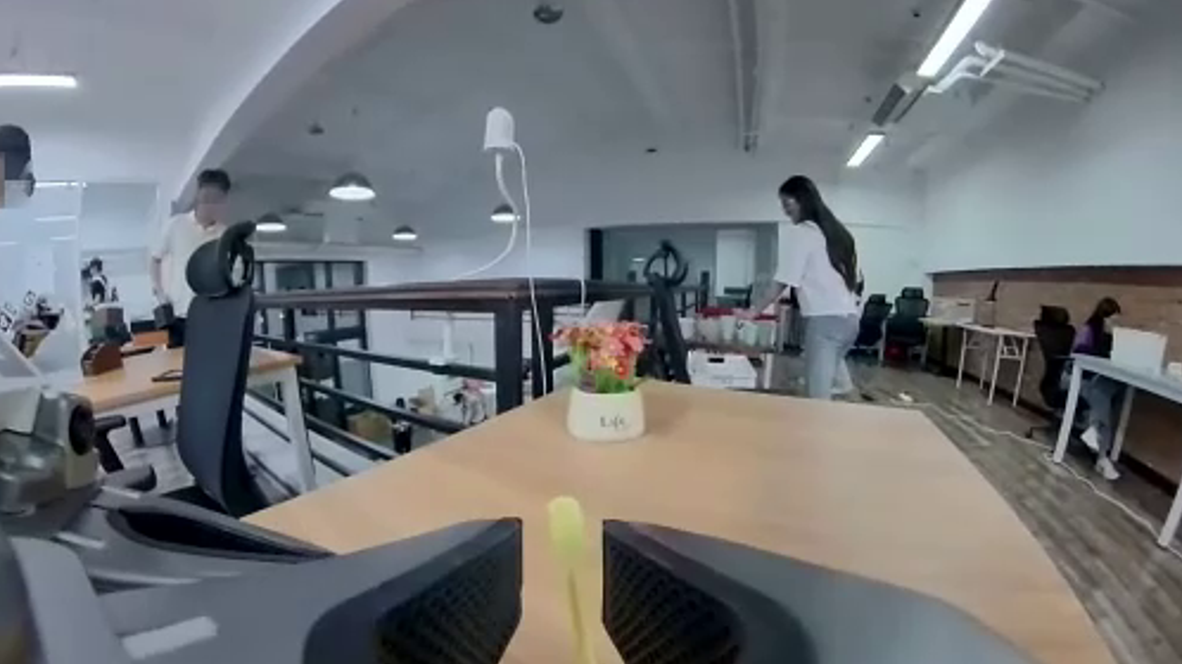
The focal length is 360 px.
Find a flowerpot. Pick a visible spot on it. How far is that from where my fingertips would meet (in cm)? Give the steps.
Where the fingertips would meet: pixel (541, 506), depth ~ 10.7 cm
Flowerpot: pixel (596, 418), depth ~ 52.3 cm
Forward = object depth - fingertip depth = 52.3 - 10.7 = 41.6 cm
Right of the fingertips ~ 5.7 cm
Down from the fingertips ~ 6.6 cm
Total distance = sqrt(forward**2 + right**2 + down**2) = sqrt(41.6**2 + 5.7**2 + 6.6**2) = 42.5 cm
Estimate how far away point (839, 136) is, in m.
3.760
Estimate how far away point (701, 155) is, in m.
4.597
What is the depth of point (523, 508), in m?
0.366
